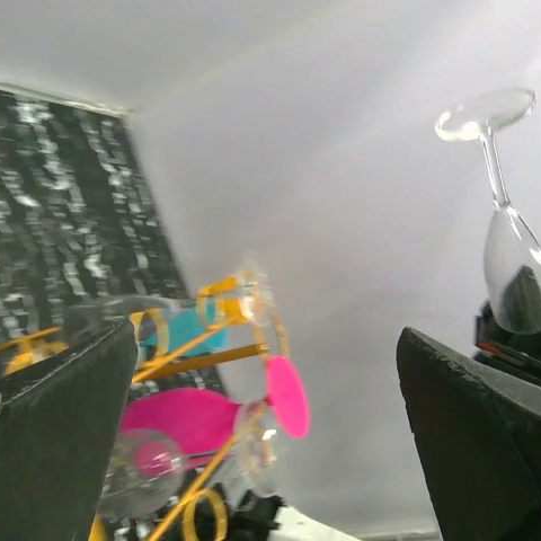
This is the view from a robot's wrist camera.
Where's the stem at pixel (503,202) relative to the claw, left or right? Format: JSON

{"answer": "right"}

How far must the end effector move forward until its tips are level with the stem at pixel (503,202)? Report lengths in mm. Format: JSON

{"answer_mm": 205}

